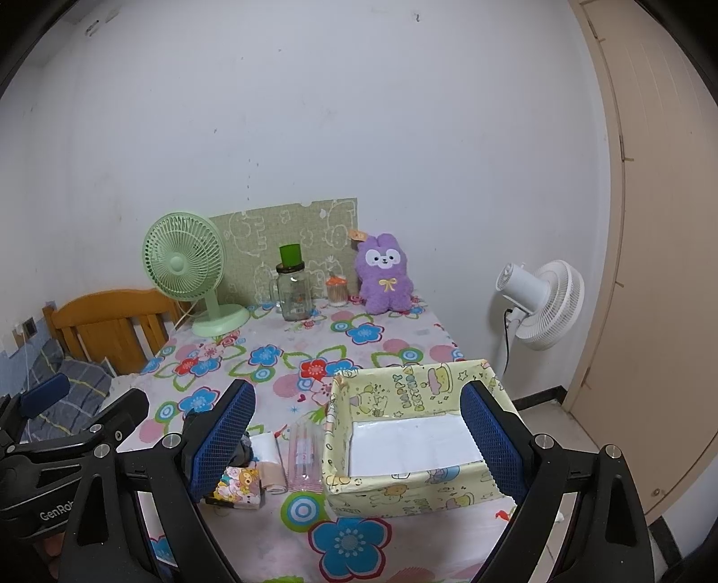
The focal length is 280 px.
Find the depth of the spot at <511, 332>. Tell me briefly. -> About 750 millimeters.
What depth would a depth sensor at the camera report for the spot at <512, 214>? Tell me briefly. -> Estimated at 760 millimeters.
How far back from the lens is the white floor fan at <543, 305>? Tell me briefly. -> Its depth is about 664 millimeters.
